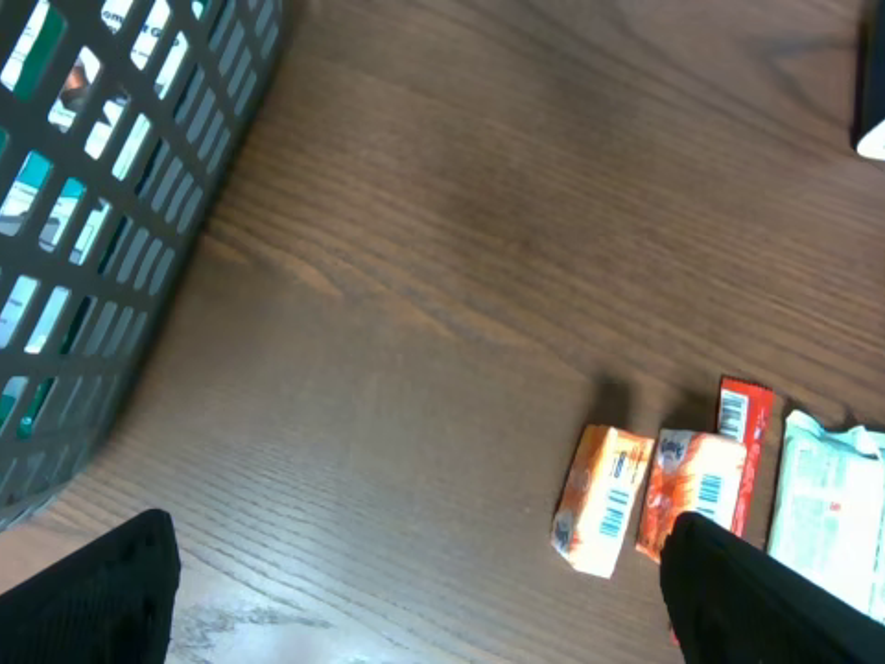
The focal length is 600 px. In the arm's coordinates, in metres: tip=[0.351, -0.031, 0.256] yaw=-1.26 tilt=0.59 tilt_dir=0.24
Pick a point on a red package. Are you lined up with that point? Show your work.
Red package: pixel (745, 397)
Spot straight below the gripper: (393, 449)
Error right in the picture ≈ 0.212 m
Error up in the picture ≈ 0.032 m
Picture right, in the arm's axes = (cos(yaw), sin(yaw)) = (cos(-1.26), sin(-1.26)) = (0.306, -0.952)
Picture up, in the arm's axes = (-sin(yaw), cos(yaw)) = (0.952, 0.306)
Move = error right × picture right + error up × picture up = 0.212 × (0.306, -0.952) + 0.032 × (0.952, 0.306) = (0.095, -0.192) m
New position = tip + move = (0.351, -0.031) + (0.095, -0.192) = (0.446, -0.223) m
Distance to move = √(0.095² + (-0.192)²) = 0.214 m
Lined up (within 0.02 m)? 0.214 ≥ 0.02, so no
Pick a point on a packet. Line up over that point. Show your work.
Packet: pixel (614, 452)
Spot straight below the gripper: (393, 449)
Error right in the picture ≈ 0.113 m
Error up in the picture ≈ 0.002 m
Picture right, in the arm's axes = (cos(yaw), sin(yaw)) = (cos(-1.26), sin(-1.26)) = (0.306, -0.952)
Picture up, in the arm's axes = (-sin(yaw), cos(yaw)) = (0.952, 0.306)
Move = error right × picture right + error up × picture up = 0.113 × (0.306, -0.952) + 0.002 × (0.952, 0.306) = (0.036, -0.107) m
New position = tip + move = (0.351, -0.031) + (0.036, -0.107) = (0.387, -0.138) m
Distance to move = √(0.036² + (-0.107)²) = 0.113 m
Lined up before moving (within 0.02 m)? 0.113 ≥ 0.02, so no
